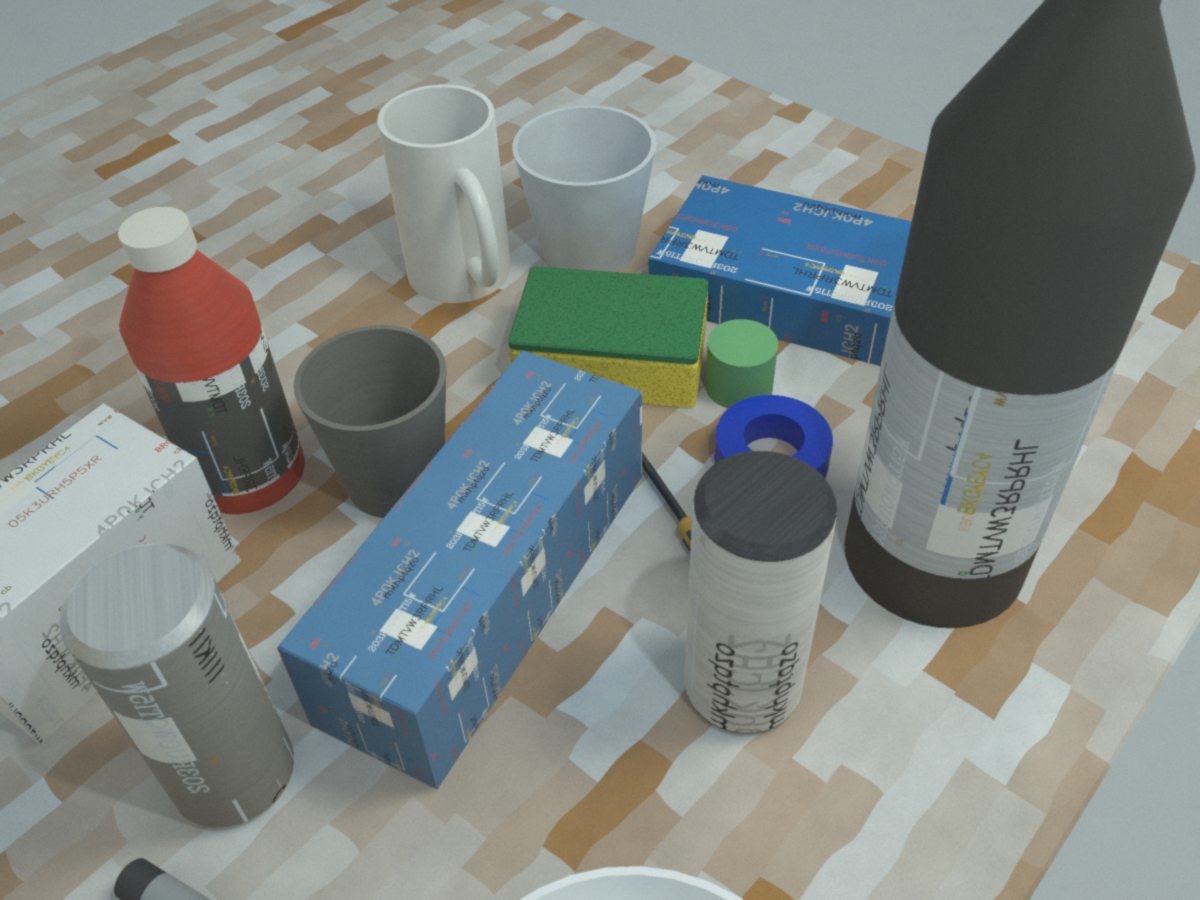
Seen from the camera, of point (643,472) and the box at (467,567) the further one is point (643,472).
The distance from the camera to point (612,519) is 583 mm.
Going straight from the cup at (374,394) to the cylinder at (740,361) covers 196 mm.
From the viewpoint of this photo, the cylinder at (740,361) is 615 mm away.
Point (1173,205) sits 372 mm from the camera.
The camera sees the cup at (374,394) at a depth of 599 mm.
